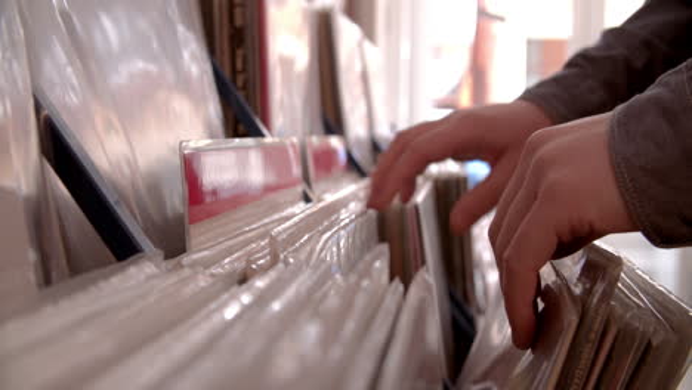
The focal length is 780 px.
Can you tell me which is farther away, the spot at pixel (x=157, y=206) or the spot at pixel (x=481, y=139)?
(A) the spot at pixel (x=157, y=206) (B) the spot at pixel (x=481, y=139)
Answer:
B
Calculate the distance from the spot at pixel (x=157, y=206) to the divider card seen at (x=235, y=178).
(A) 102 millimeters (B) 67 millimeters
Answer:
A
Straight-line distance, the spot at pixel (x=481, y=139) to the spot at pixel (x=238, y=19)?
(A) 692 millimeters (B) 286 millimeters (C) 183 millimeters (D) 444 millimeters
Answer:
D
